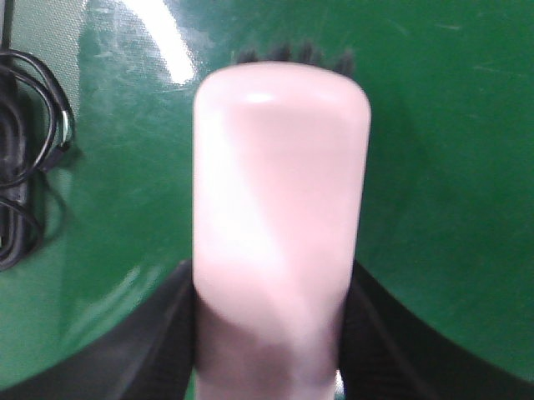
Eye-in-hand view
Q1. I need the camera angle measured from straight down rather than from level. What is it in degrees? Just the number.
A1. 18

